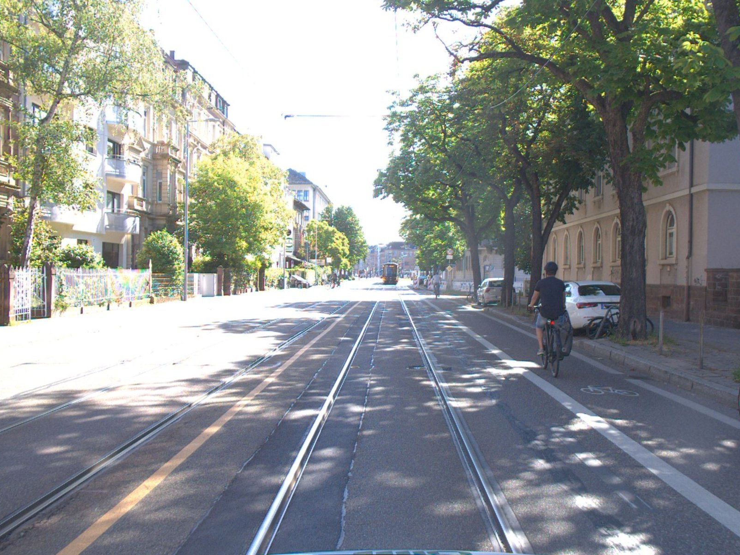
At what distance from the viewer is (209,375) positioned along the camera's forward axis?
1150 centimetres

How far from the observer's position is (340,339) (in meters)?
18.0

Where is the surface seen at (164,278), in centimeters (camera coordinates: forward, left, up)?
(3562, 977, -3)

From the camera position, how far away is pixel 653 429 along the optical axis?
7.96 metres

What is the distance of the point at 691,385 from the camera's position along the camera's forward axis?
11497 mm

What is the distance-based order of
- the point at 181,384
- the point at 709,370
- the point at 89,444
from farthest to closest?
the point at 709,370 > the point at 181,384 > the point at 89,444

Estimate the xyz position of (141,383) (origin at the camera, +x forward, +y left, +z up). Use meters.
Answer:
(10.65, 3.26, -1.43)

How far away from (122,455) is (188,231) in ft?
170

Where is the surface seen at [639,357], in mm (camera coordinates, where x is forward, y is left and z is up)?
(14068, -5077, -1430)

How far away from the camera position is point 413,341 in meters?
17.8

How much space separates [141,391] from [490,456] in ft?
17.1

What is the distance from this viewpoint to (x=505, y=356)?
48.6 feet

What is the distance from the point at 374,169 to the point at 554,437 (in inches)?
1595

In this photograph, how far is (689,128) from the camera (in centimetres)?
1712

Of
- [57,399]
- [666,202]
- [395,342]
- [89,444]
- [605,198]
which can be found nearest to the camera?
[89,444]

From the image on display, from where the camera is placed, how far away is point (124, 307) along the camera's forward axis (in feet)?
95.7

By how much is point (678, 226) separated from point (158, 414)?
21561mm

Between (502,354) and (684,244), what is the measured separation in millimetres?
12694

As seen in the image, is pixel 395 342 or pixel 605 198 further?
pixel 605 198

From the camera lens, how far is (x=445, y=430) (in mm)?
7536

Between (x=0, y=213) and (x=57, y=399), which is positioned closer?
(x=57, y=399)

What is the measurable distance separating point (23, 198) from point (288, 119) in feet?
59.8

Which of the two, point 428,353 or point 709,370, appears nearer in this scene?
point 709,370
